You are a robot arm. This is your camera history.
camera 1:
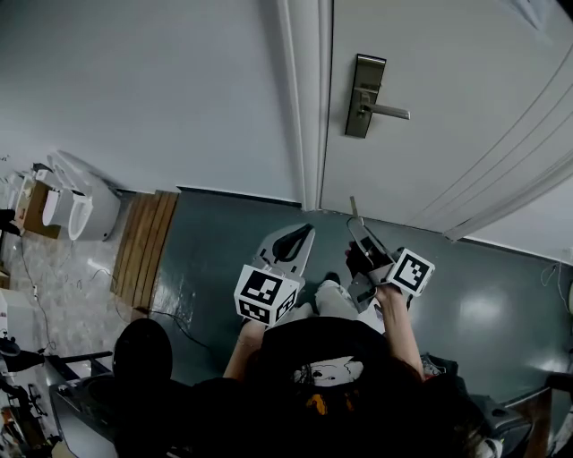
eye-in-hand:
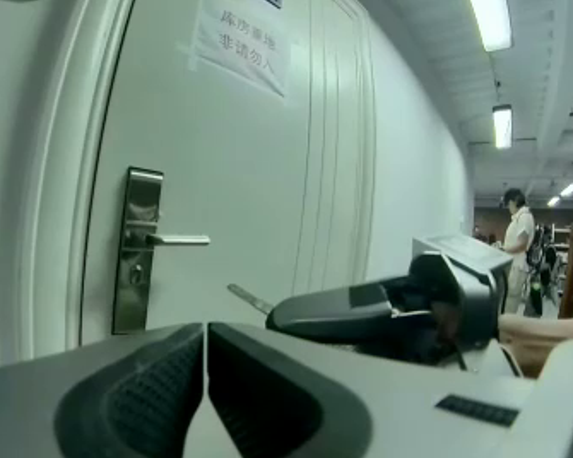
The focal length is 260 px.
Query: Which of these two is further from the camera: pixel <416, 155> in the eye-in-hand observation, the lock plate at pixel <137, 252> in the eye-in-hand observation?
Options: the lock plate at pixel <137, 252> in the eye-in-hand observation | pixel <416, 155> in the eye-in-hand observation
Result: pixel <416, 155> in the eye-in-hand observation
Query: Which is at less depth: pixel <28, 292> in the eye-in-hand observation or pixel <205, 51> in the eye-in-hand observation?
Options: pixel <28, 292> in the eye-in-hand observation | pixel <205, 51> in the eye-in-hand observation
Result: pixel <28, 292> in the eye-in-hand observation
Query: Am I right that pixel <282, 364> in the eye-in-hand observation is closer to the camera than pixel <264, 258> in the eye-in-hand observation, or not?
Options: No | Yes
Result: Yes
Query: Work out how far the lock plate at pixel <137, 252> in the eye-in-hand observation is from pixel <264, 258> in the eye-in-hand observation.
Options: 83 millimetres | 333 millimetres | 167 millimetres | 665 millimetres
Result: 333 millimetres
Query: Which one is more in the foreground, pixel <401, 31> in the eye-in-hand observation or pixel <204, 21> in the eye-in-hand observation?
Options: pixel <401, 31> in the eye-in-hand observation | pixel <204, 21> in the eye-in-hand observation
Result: pixel <204, 21> in the eye-in-hand observation
